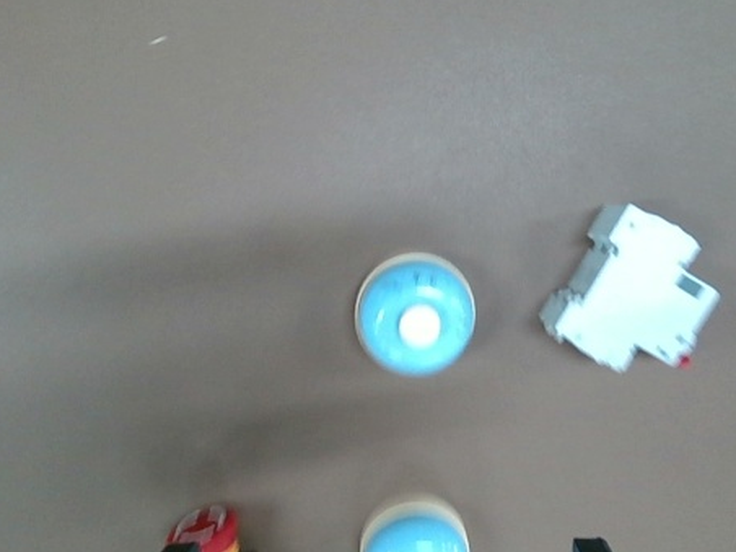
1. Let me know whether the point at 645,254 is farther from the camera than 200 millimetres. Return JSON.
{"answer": true}
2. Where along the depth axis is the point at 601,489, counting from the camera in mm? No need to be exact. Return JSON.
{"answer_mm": 354}
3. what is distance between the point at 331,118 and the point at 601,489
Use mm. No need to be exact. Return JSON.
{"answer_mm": 261}
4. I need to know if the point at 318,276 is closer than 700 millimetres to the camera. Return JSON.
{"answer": true}
